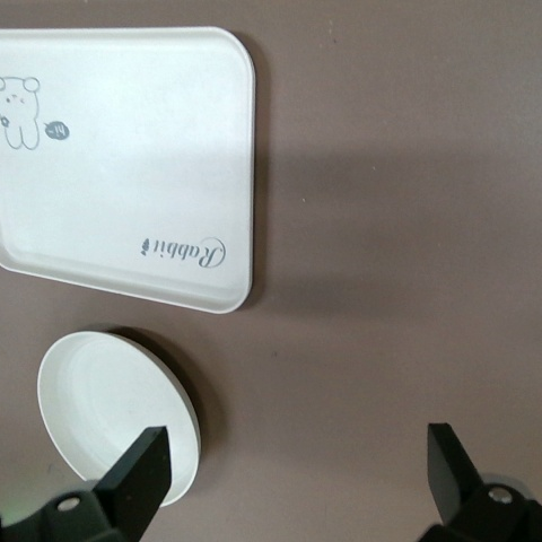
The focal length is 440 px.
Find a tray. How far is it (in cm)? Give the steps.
Position in the image: (112, 158)
Opposite edges: (109, 29), (109, 290)
Size in the image = 290 − 29 = 261 px
Actual size ≈ 22.4 cm
Depth = focal length × actual size ÷ size in the image = 440 × 22.4 ÷ 261 = 37.8 cm
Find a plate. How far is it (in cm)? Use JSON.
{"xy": [112, 419], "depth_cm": 47.4}
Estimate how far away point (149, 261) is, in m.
0.395
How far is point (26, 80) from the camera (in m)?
0.389
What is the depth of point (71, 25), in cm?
36.0
